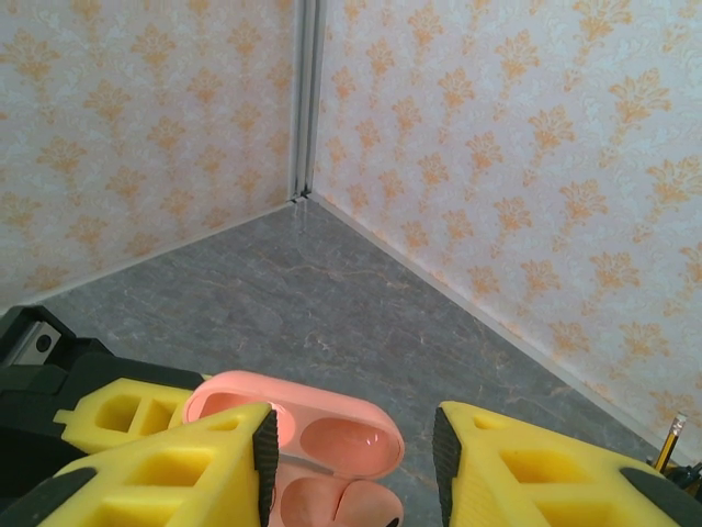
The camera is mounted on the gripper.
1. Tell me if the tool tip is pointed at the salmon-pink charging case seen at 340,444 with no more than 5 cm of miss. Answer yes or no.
Yes
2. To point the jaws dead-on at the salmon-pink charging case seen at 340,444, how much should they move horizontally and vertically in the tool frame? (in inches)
Go 0.2 in to the left and 1.0 in down.
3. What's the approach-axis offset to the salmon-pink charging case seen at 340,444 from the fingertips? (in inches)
Close to 0.7 in.
